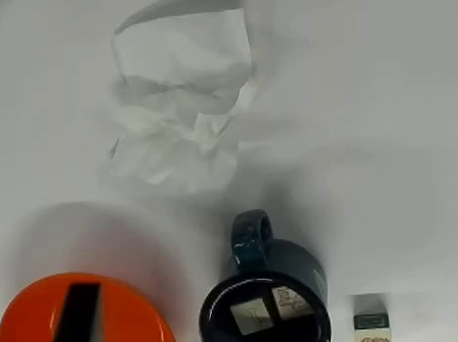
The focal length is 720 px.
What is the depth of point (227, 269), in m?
0.632
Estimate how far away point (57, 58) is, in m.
0.599
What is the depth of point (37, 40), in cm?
59.8
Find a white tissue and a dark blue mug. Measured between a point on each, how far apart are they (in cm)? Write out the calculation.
White tissue: pixel (185, 54), depth ≈ 56.8 cm
Dark blue mug: pixel (263, 312), depth ≈ 59.9 cm
Gap in the image plane ≈ 22.0 cm
Depth gap = 59.9 − 56.8 = 3.1 cm
Distance = √(gap in the image plane² + depth gap²) = √(22.0² + 3.1²) = 22.2 cm
